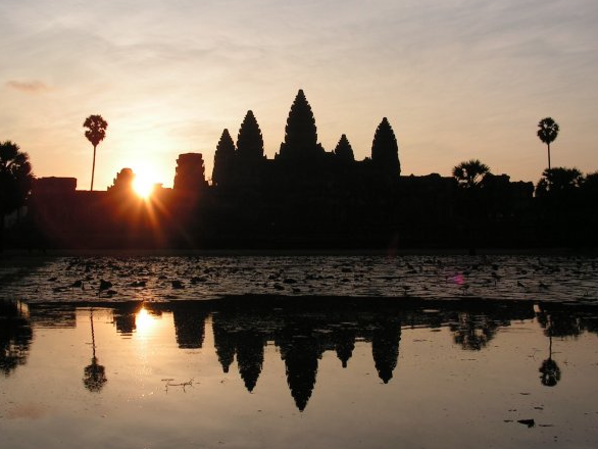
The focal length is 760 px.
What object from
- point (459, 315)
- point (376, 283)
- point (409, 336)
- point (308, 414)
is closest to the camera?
point (308, 414)

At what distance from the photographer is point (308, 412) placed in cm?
821

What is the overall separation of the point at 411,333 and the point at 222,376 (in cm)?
512

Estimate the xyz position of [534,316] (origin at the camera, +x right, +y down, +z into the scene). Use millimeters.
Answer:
(5231, 2054, 16831)

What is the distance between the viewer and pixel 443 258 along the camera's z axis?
176 ft

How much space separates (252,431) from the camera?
24.4 ft

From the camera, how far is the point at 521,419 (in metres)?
7.76

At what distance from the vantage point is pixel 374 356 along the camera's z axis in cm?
1163

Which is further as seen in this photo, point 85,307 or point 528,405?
point 85,307

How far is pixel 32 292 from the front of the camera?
23792 mm

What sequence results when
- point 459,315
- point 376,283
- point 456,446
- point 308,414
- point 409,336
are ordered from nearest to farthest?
point 456,446, point 308,414, point 409,336, point 459,315, point 376,283

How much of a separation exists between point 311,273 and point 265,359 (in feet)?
74.8

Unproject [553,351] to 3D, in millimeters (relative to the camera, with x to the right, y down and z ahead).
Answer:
(4040, 2017, 12008)

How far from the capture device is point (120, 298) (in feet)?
71.7

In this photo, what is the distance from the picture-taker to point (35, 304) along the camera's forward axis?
19912 mm

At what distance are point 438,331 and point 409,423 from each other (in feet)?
22.9

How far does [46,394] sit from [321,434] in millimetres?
3672

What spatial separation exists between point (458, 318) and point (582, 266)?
87.7ft

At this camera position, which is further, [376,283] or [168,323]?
[376,283]

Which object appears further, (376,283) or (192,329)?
(376,283)

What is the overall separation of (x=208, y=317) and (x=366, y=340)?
4707 mm

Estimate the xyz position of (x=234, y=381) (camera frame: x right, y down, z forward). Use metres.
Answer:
(-0.84, 2.03, 9.83)

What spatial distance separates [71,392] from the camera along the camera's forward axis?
9.21 meters
